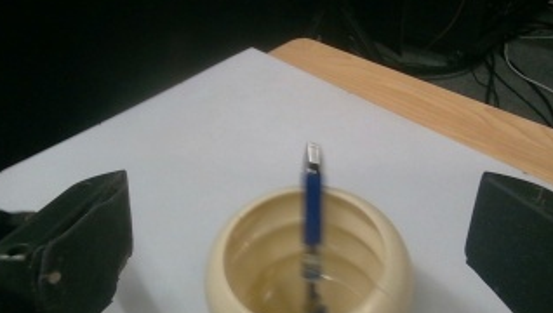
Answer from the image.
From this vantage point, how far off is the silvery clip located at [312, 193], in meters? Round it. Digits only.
0.20
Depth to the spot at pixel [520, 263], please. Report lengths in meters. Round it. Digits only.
0.08
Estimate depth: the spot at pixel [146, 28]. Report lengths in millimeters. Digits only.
870
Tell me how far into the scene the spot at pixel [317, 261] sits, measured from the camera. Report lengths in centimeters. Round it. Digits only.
20
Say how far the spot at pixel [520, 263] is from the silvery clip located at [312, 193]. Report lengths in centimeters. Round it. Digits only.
13
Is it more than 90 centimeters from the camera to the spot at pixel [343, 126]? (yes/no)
No.
